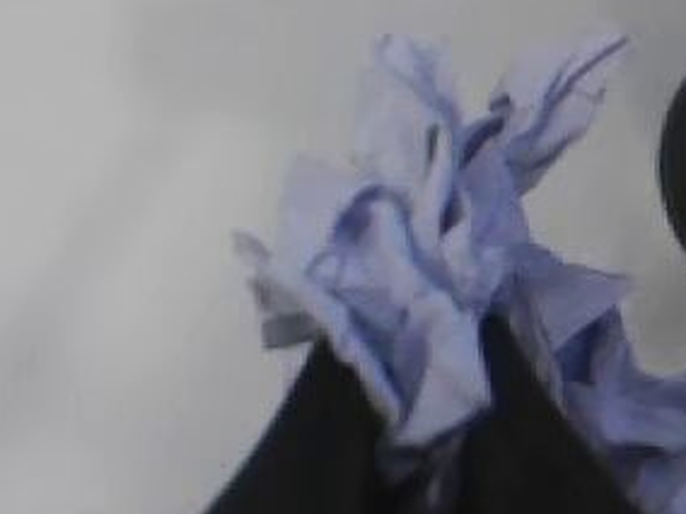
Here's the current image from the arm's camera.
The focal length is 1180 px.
Q1. Are the camera and the spot at pixel column 138, row 158 separated by more than 8 inches? Write 1 for yes and 0 for no.
A1. 1

Q2. distance from camera to the spot at pixel column 90, row 254? No need to be exact. Use a full sentence.
A2. The spot at pixel column 90, row 254 sits 11 inches from the camera.

Q3. Quick sanity check: the spot at pixel column 160, row 187 more than 5 inches out from the camera? Write 1 for yes and 0 for no.
A3. 1

Q4. What distance is the spot at pixel column 155, row 235 from the camera at? No need to be exact. Use a full sentence.
A4. The spot at pixel column 155, row 235 is at a depth of 11 inches.

Q5. How far off is the spot at pixel column 76, row 143 from whoever took this picture? No need to be exact. Use a full sentence.
A5. The spot at pixel column 76, row 143 is at a depth of 11 inches.

